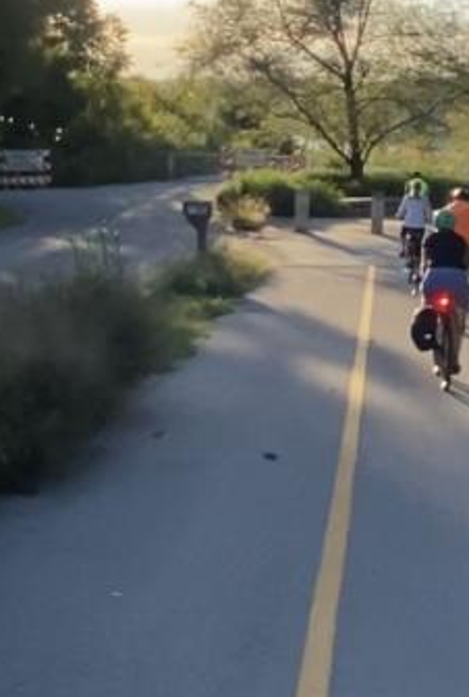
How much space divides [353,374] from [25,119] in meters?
49.8

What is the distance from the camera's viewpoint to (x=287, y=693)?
539 centimetres

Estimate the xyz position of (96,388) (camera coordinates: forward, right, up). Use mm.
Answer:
(10071, -996, -283)

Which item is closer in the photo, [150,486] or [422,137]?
[150,486]

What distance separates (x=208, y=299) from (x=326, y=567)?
43.1ft

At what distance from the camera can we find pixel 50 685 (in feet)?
18.1

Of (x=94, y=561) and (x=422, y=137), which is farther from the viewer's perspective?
(x=422, y=137)

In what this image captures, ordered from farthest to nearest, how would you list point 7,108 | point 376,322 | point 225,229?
point 7,108 → point 225,229 → point 376,322

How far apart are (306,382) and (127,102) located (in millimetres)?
58353

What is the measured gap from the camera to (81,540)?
7753mm

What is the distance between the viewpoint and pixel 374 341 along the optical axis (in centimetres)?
1664

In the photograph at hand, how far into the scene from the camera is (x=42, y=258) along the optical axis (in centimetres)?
2605

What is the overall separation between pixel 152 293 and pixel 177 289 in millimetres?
6678

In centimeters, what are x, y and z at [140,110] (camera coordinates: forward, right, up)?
(7339, -516, 1289)

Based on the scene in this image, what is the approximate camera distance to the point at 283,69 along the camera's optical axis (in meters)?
53.6

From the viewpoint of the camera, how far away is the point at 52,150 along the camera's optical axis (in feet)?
203

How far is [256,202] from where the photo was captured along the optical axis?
40.1 metres

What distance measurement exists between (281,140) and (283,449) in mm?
53529

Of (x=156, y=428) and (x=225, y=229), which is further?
(x=225, y=229)

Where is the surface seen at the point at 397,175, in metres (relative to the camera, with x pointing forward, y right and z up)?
(55.13, 6.68, 7.09)

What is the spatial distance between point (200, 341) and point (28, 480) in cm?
733

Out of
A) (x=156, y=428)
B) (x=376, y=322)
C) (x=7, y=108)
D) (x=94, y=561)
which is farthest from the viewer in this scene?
(x=7, y=108)

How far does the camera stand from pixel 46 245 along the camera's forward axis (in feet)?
105
